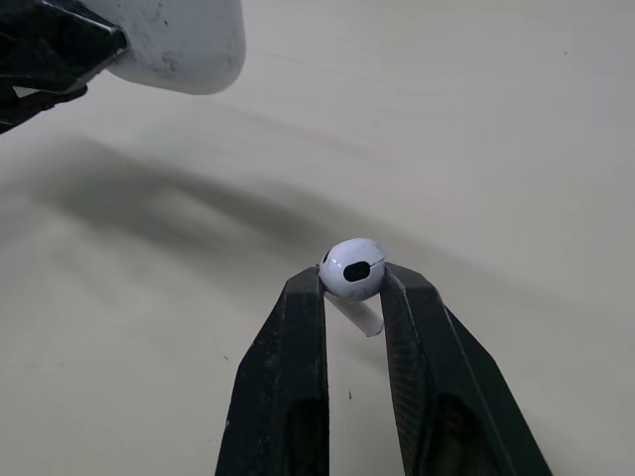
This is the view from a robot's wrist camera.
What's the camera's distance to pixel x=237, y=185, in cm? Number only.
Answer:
22.8
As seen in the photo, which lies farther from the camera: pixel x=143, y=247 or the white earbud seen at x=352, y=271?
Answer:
pixel x=143, y=247
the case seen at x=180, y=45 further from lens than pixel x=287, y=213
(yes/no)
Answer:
no
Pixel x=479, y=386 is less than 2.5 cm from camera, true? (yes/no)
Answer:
no
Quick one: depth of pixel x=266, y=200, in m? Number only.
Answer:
0.217
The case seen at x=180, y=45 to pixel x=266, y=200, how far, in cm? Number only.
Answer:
11.1
